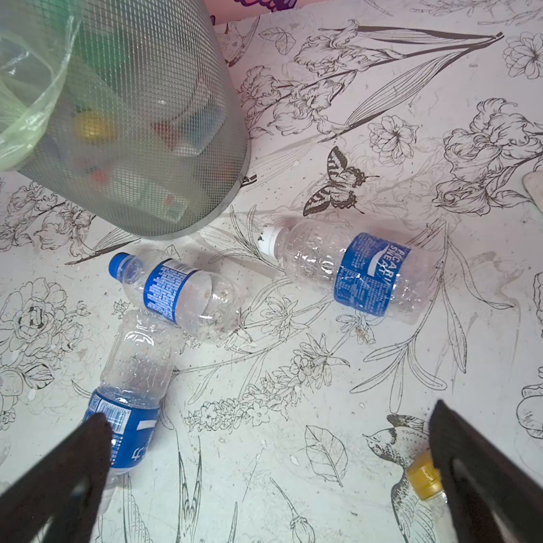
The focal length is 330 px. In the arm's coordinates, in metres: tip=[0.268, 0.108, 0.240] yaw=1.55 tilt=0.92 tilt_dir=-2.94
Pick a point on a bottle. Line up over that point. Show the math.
Bottle: pixel (377, 274)
Spot straight below the gripper: (339, 414)
Gap right in the picture ≈ 0.044 m
Gap up in the picture ≈ 0.099 m
Picture right, in the arm's axes = (cos(yaw), sin(yaw)) = (cos(1.55), sin(1.55)) = (0.021, 1.000)
Picture up, in the arm's axes = (-sin(yaw), cos(yaw)) = (-1.000, 0.021)
Move = gap right * picture right + gap up * picture up = 0.044 * (0.021, 1.000) + 0.099 * (-1.000, 0.021) = (-0.098, 0.046) m
Goal = tip + move = (0.268, 0.108) + (-0.098, 0.046) = (0.170, 0.154) m
Length of the move = sqrt((-0.098)^2 + 0.046^2) = 0.108 m
Lined up before moving (within 0.02 m)? 0.108 >= 0.02, so no
